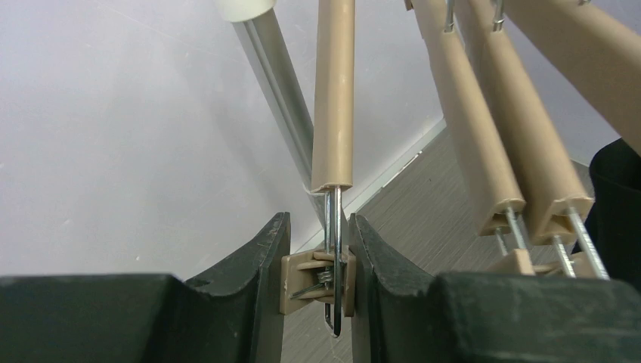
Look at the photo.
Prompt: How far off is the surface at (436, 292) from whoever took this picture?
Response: approx. 3.7 cm

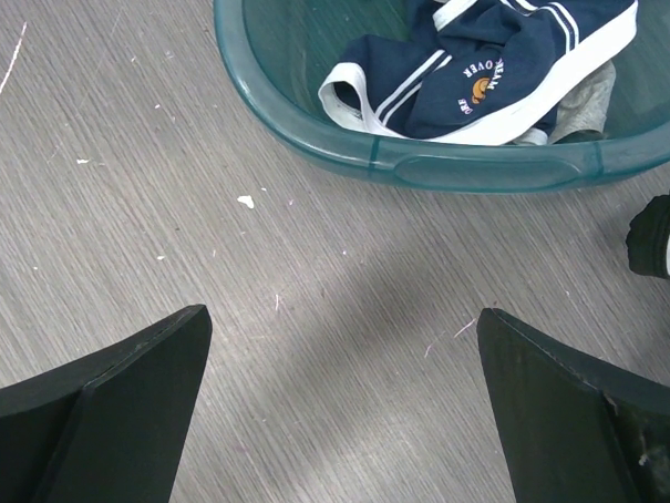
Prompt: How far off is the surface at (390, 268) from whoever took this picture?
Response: approx. 29.1 cm

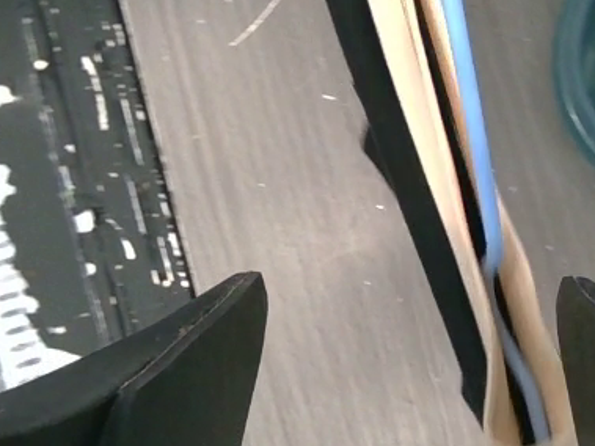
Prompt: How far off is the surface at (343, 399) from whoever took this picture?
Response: approx. 43.9 cm

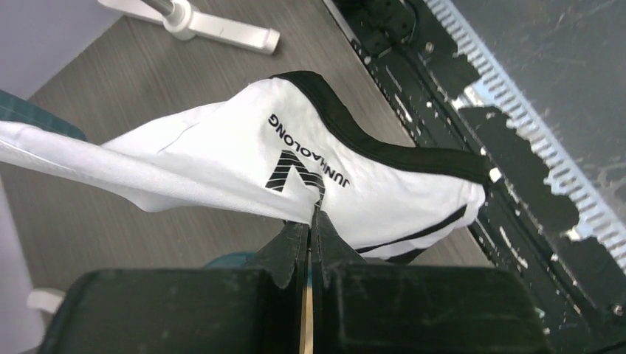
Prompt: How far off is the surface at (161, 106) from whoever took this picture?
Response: approx. 52.8 cm

